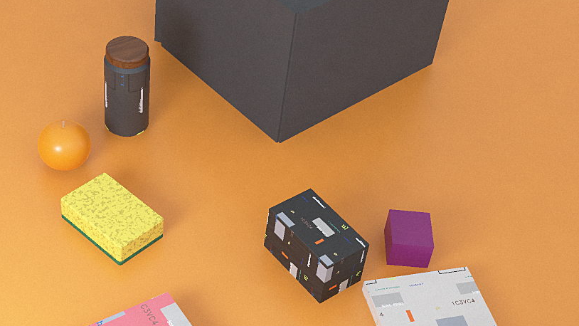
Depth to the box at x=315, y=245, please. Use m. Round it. 1.2 m.
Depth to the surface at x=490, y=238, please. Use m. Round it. 1.4 m.
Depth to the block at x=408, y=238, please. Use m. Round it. 1.3 m.
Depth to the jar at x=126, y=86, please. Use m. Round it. 1.4 m.
